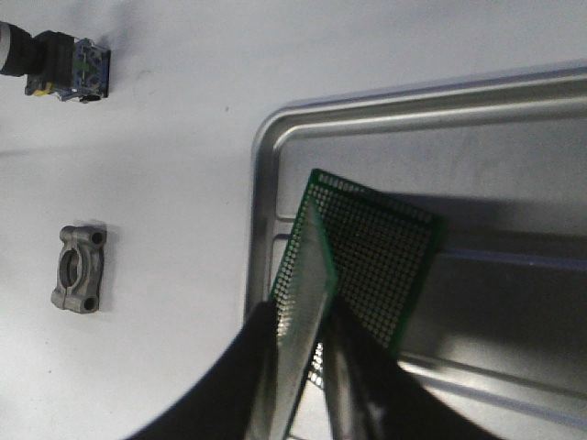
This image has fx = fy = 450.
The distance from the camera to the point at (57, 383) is 0.311 metres.
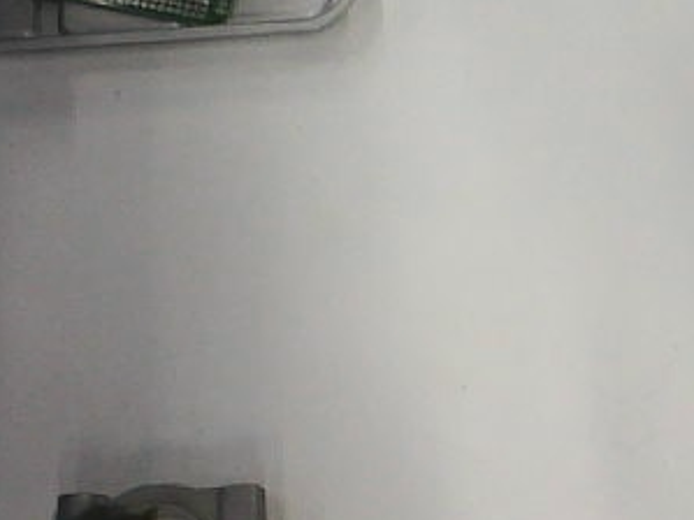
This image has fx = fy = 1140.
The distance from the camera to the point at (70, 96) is 0.350 metres.
